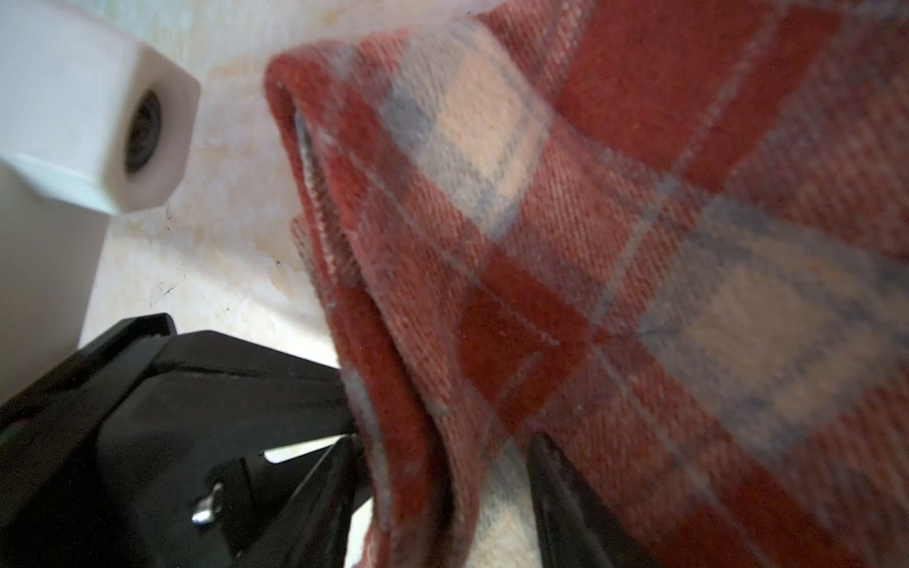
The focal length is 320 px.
Operator: I'm aiming for the fabric located at column 601, row 227: left or right from here?
Robot: Right
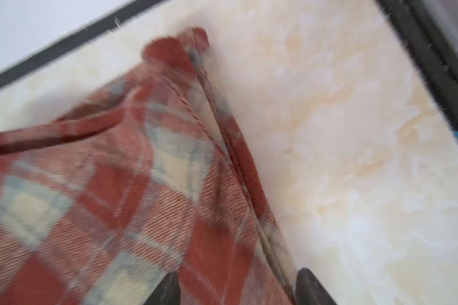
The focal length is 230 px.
Operator: I'm aiming for the plaid: left or right from here?
Robot: Left
